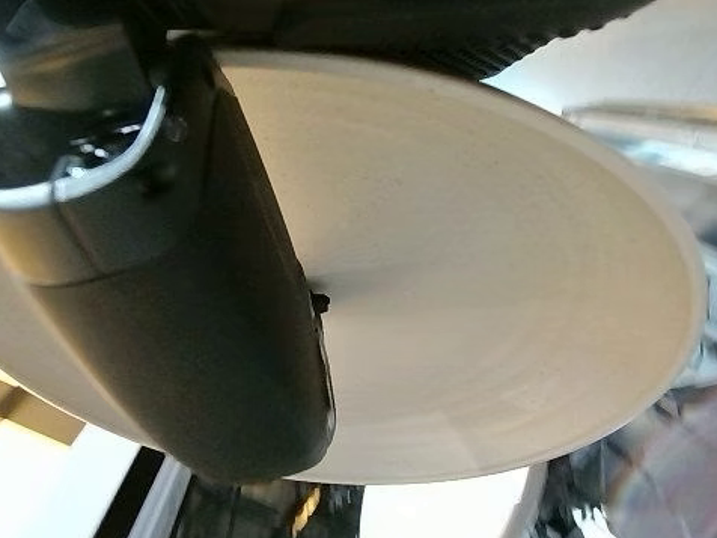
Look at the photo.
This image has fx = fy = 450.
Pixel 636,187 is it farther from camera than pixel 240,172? yep
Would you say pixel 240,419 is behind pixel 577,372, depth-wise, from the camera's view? nope
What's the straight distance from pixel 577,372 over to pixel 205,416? 136 millimeters
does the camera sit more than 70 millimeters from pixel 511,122 yep
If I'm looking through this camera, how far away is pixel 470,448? 205 millimeters
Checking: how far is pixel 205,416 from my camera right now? 77 millimeters
